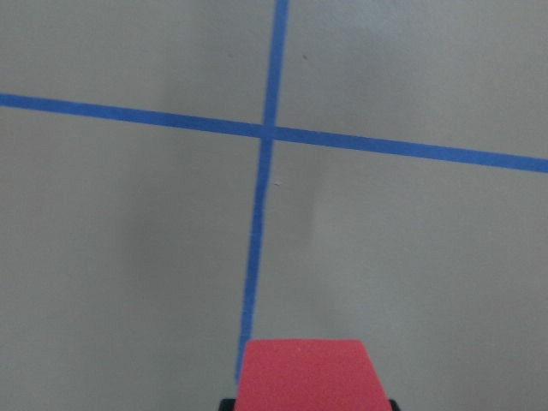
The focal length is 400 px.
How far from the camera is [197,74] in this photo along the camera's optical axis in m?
0.30

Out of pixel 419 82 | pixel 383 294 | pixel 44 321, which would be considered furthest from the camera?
pixel 44 321

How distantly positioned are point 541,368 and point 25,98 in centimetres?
45.8

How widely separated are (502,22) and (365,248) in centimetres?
19.0

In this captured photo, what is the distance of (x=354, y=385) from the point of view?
13.6cm

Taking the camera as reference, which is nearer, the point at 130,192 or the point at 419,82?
the point at 419,82

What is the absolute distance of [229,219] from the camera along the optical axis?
0.31 meters

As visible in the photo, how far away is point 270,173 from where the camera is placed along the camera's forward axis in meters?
0.30

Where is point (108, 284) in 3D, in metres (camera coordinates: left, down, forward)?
(0.136, 0.066, 0.323)

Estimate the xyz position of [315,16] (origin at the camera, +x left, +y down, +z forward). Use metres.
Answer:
(-0.030, -0.137, 0.288)

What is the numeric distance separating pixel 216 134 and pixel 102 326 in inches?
7.30

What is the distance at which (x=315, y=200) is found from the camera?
0.30 metres

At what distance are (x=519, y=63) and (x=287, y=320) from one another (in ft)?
0.84

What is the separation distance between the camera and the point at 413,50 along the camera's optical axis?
0.29 m

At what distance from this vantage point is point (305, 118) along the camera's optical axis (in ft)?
0.97

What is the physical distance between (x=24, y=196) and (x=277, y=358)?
27.3cm

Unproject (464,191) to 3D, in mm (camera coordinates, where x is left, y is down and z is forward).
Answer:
(-143, -10, 296)

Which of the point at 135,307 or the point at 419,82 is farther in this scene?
the point at 135,307

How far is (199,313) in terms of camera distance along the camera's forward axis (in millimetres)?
321

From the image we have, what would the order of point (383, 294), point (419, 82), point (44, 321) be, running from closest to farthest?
point (419, 82)
point (383, 294)
point (44, 321)

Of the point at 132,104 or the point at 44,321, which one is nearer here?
the point at 132,104

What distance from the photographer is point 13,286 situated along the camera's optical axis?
329 mm

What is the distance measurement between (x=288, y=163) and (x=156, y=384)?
216 mm
